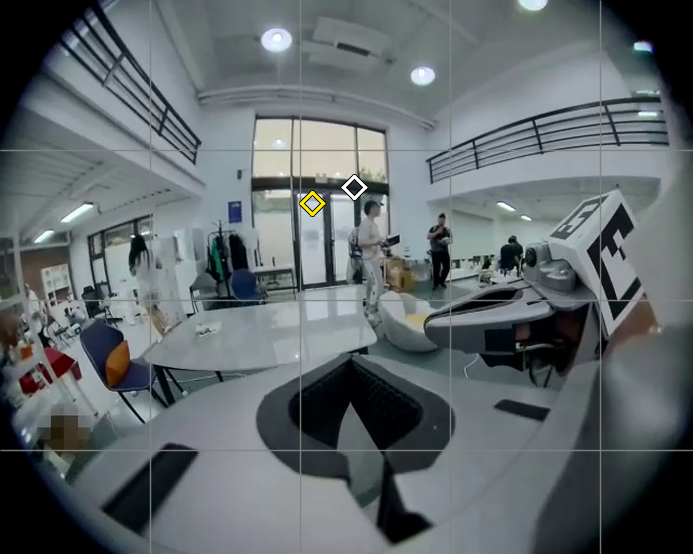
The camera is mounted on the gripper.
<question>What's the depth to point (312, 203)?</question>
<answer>12.4 ft</answer>
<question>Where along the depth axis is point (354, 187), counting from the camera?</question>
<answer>13.1 ft</answer>
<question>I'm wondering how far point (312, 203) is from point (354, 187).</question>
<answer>3.9 ft</answer>
